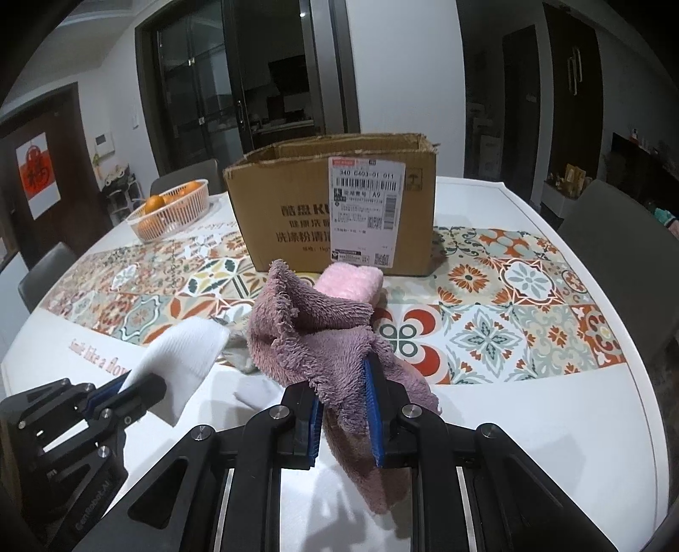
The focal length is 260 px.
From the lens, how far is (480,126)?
257.4cm

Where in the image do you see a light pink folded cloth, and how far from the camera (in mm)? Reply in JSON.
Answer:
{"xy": [351, 283], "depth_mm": 228}

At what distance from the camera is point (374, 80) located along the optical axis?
1021mm

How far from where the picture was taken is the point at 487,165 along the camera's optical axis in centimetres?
274.6

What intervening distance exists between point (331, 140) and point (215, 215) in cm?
37.6

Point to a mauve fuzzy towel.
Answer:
(315, 334)

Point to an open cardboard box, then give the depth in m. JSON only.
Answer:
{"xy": [335, 203], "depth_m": 0.259}

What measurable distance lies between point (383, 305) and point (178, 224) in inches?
21.22

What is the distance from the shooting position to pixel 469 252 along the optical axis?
1.110 feet

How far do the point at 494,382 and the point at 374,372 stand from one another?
0.156 meters

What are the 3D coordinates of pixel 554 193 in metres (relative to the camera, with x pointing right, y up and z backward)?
(1.797, 0.847, -1.573)

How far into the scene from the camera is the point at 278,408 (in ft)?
0.252

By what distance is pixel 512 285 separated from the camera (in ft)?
0.908

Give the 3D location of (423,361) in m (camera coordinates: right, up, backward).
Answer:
(0.070, -0.061, -0.218)

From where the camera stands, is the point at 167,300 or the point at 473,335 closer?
the point at 473,335

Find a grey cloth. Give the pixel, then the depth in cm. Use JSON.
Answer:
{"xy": [241, 356], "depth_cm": 22.5}

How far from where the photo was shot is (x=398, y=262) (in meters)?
0.296

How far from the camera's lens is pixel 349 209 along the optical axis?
0.859 feet

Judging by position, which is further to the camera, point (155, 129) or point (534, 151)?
point (534, 151)

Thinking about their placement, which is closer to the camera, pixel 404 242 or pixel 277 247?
pixel 404 242

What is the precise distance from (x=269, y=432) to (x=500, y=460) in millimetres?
66
